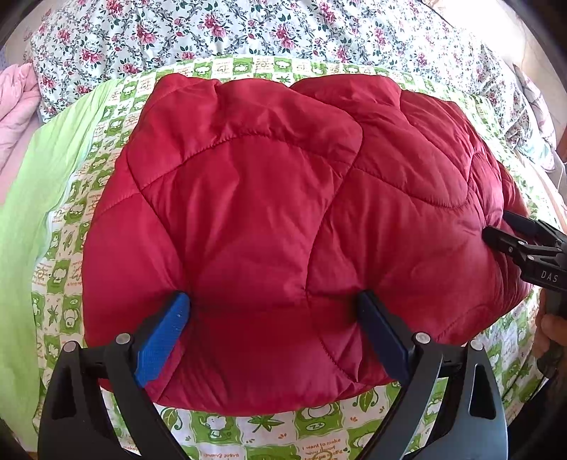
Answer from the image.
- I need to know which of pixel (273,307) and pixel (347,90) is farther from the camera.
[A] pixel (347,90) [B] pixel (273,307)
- [A] pixel (347,90)
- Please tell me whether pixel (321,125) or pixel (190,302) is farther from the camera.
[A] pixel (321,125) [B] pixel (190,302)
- [A] pixel (321,125)
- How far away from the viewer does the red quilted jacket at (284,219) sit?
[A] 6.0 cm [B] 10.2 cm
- [B] 10.2 cm
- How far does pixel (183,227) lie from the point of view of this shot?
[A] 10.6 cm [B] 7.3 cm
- [A] 10.6 cm
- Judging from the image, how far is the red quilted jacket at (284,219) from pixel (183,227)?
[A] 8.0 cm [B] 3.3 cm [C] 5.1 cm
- [C] 5.1 cm
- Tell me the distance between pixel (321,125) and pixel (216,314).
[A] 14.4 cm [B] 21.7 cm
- [A] 14.4 cm
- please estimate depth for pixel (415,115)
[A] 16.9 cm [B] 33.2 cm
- [A] 16.9 cm
